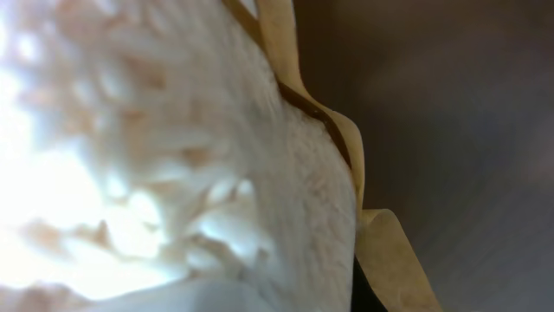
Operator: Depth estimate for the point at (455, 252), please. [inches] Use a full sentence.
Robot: Along the camera's viewing axis, the point at (455, 252) is 5.1 in out.
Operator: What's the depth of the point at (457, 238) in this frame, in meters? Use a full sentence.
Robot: The point at (457, 238) is at a depth of 0.125 m.
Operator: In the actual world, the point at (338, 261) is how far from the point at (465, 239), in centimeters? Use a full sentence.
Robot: Measured in 3D, the distance from the point at (338, 261) to the point at (465, 239) is 9.3 cm.
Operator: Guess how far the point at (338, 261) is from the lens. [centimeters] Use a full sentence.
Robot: In camera coordinates, the point at (338, 261) has a depth of 6.6 cm.
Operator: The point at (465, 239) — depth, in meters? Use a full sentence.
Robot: In this image, the depth of the point at (465, 239) is roughly 0.126 m.
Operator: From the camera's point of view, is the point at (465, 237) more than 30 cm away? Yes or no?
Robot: No
